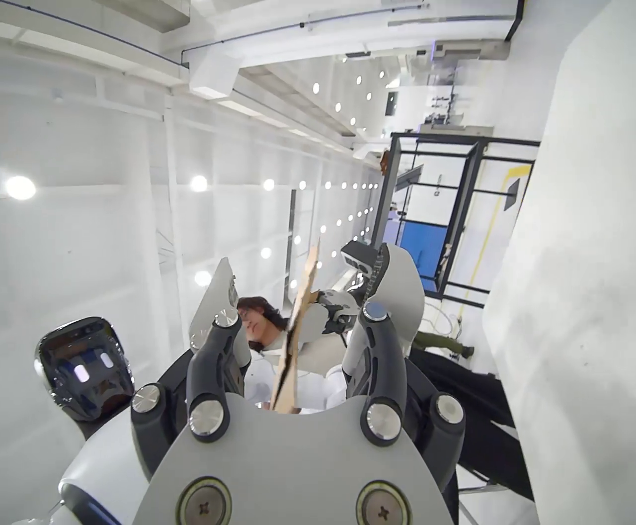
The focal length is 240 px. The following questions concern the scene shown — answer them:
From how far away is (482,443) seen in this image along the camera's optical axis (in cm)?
67.0

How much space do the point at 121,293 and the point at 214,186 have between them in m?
2.040

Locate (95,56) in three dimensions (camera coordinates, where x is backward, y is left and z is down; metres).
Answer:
(-2.467, 2.336, -2.272)

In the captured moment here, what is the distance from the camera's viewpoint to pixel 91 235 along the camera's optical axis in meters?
2.987

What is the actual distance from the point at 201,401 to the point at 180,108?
426.0 cm

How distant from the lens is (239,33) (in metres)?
2.835

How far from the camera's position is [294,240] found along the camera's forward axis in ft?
17.945

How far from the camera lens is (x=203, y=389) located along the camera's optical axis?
2.68 inches

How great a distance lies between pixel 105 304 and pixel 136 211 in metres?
1.334

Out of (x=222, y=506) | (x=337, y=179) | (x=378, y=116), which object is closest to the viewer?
(x=222, y=506)

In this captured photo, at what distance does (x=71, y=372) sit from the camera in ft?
1.515

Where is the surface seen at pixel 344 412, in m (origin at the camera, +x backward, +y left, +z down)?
(-0.062, -0.011, 0.042)

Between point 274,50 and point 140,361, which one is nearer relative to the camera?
point 274,50

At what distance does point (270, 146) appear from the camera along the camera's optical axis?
455.1 cm

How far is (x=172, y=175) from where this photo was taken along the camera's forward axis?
11.013ft

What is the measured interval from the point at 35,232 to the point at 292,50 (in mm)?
3775

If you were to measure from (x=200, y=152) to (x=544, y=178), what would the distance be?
13.348ft

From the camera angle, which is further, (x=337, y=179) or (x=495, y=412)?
(x=337, y=179)

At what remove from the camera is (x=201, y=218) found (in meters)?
3.739

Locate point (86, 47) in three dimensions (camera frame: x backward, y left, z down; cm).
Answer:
(-228.6, 229.9, -223.6)

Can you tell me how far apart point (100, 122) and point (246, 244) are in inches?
104.07

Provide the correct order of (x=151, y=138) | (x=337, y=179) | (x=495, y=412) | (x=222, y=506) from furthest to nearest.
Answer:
1. (x=337, y=179)
2. (x=151, y=138)
3. (x=495, y=412)
4. (x=222, y=506)

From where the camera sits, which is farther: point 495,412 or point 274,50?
point 274,50
